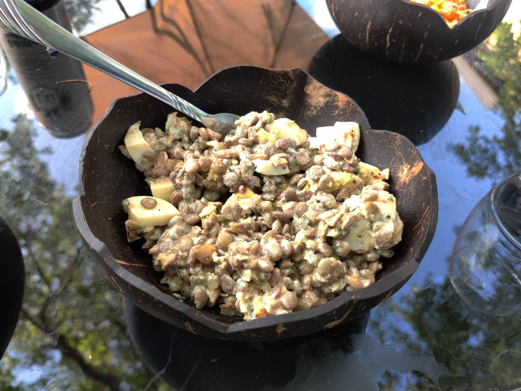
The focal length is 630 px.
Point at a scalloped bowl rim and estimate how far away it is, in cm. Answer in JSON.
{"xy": [263, 320], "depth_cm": 21.1}
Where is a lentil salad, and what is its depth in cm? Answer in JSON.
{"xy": [261, 214], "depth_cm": 26.3}
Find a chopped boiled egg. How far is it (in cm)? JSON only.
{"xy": [149, 213], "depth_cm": 26.1}
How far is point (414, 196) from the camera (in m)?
0.266
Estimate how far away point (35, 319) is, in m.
0.275
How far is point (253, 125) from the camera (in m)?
0.287
